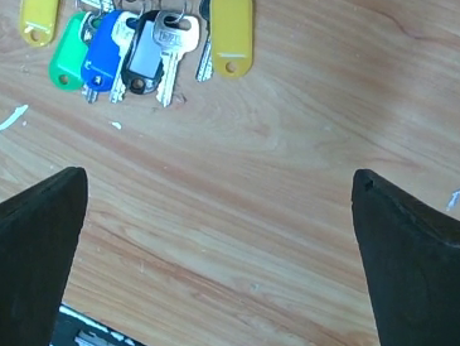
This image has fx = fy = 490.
If the right half of the photo were blacked out, could you still see the blue-tagged key at (103, 57)?
A. no
B. yes
Answer:
B
If the green key at (67, 59) were dragged vertically to the bottom of the photo, would the bottom-left quarter contain it?
A. yes
B. no
Answer:
A
